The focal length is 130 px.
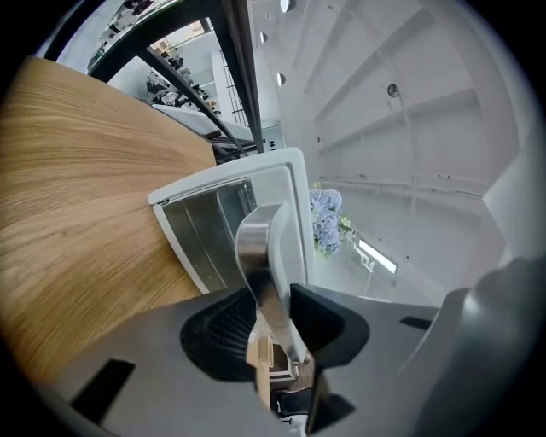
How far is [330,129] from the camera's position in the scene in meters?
4.048

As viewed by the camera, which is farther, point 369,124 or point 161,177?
point 369,124

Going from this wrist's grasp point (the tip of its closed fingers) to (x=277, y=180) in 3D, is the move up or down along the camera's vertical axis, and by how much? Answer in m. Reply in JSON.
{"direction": "up", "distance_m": 0.110}

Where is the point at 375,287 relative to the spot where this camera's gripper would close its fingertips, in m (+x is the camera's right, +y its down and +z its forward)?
(2.835, 1.778, 2.623)

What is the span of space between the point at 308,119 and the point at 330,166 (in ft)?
7.925

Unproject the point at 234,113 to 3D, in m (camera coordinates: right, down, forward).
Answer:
(-1.718, -4.904, 4.758)

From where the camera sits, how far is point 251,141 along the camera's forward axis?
492.2 cm

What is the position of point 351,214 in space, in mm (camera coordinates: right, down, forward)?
(2738, -200, 4055)

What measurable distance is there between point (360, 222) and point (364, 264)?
4.898 ft

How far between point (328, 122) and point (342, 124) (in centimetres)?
99.2

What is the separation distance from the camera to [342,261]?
4478 millimetres

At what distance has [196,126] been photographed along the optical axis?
2.473m

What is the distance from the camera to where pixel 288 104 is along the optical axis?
4.628 m

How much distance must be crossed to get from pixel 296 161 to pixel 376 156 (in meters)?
3.653

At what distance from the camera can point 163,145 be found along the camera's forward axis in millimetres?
230

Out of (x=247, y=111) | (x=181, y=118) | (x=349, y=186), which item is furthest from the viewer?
(x=349, y=186)

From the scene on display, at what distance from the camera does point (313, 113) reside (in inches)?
183.23

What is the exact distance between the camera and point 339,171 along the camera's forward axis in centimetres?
425.2

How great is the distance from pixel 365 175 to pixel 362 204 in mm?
859

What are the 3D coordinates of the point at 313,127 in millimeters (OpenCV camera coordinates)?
(1892, -4232, 4979)

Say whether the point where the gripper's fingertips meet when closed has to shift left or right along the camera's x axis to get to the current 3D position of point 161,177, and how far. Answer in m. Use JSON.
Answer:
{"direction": "left", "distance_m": 0.249}

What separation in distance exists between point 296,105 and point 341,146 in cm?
303.1

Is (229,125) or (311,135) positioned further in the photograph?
(311,135)

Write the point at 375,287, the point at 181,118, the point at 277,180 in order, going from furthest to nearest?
the point at 375,287, the point at 181,118, the point at 277,180

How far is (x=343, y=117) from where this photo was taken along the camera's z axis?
122.83 inches

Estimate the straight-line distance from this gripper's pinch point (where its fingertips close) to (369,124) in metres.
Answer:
3.728

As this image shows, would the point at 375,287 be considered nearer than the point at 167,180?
No
